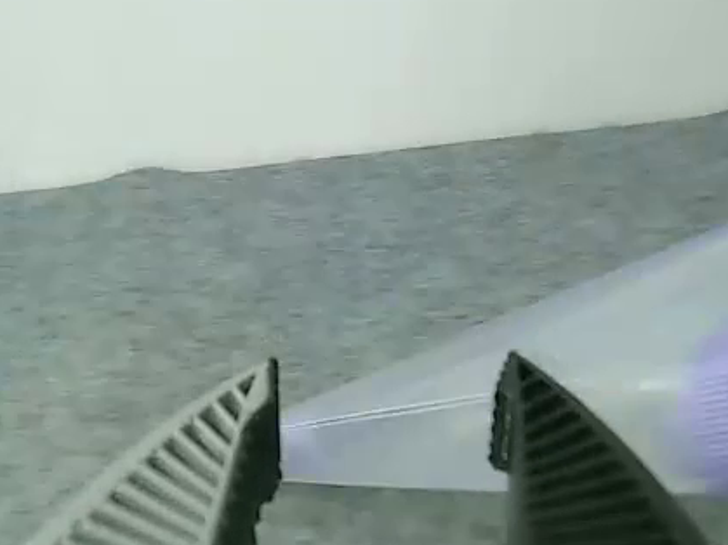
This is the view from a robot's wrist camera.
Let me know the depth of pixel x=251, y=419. ~11.3 centimeters
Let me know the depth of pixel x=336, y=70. ~50.2 centimeters
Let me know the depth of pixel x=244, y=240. ~46.5 centimeters
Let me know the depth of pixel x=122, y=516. ~9.2 centimeters
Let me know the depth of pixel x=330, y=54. ~49.6 centimeters
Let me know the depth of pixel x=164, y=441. ~10.6 centimeters
